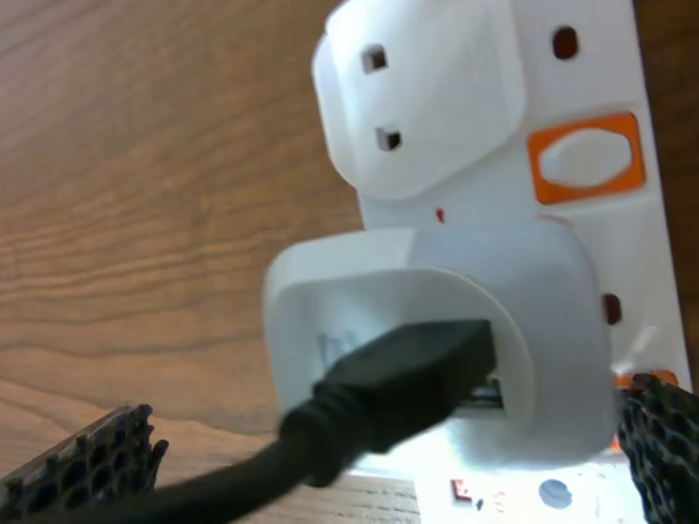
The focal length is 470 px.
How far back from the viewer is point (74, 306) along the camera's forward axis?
231 millimetres

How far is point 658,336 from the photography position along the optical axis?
0.095m

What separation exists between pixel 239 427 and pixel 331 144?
4.87 inches

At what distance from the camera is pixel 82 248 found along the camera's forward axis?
0.724ft

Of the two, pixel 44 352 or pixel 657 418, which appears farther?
pixel 44 352

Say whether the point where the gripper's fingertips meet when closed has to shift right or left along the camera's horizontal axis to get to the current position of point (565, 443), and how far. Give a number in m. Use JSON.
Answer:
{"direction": "right", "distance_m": 0.032}

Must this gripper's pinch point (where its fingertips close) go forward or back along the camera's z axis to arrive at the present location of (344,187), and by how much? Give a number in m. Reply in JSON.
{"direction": "forward", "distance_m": 0.052}

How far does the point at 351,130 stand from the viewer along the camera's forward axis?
11.4cm

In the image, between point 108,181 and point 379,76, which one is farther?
point 108,181

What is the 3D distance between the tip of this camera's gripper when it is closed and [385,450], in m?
0.046

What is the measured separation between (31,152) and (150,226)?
8.8 cm

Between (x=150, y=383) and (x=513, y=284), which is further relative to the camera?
(x=150, y=383)

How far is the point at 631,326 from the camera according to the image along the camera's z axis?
0.313 ft

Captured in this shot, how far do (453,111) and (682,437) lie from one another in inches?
2.92

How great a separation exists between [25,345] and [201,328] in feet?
0.459

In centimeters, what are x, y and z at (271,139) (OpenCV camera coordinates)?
(-2.6, -4.1, 15.8)

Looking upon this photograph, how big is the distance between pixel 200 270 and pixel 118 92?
0.080 meters

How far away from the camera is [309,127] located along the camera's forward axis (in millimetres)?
150

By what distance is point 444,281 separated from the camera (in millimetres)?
77

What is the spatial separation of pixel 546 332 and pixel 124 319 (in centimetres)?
19.2

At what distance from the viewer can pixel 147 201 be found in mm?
193

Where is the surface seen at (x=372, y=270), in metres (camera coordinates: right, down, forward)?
(0.004, 0.001, 0.084)

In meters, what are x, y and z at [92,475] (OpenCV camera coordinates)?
(-0.042, 0.035, 0.079)

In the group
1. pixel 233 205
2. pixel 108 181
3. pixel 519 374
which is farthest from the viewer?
pixel 108 181

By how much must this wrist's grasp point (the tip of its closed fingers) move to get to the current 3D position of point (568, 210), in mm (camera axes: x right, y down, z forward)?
(42, -45, 1)

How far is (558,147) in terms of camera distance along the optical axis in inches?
3.74

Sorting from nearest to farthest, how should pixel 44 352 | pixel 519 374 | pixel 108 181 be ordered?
pixel 519 374 < pixel 108 181 < pixel 44 352
